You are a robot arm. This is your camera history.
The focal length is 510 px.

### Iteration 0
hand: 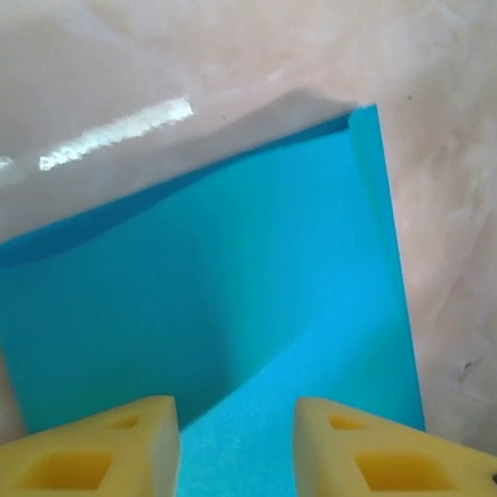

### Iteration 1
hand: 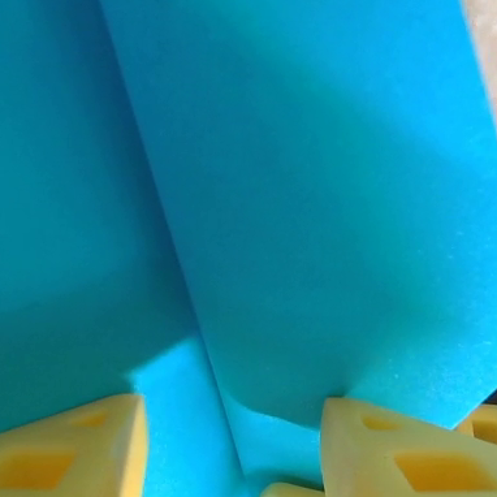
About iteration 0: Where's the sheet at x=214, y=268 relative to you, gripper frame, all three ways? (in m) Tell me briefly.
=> About 0.004 m left, 0.024 m up and 0.015 m forward.
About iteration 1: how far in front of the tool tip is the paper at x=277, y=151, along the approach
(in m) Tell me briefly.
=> Looks like 0.006 m.
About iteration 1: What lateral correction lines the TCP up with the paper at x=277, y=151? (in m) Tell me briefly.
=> 0.006 m right, approximately.
